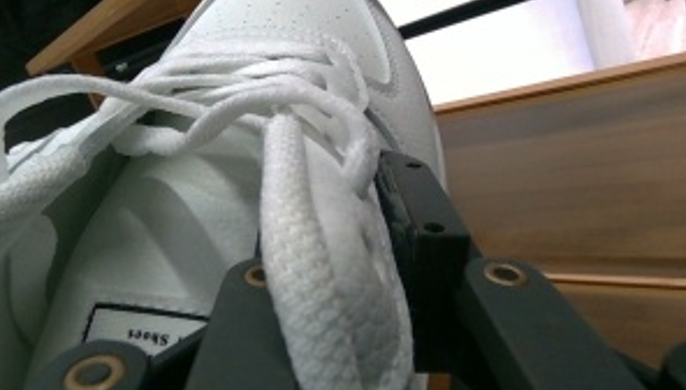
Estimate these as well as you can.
| the spot at [427, 68] camera distance | 1.548 m |
| the spot at [487, 42] camera depth | 1.550 m |
| point-to-point distance the spot at [559, 256]–the spot at [626, 52] | 2.241 m |
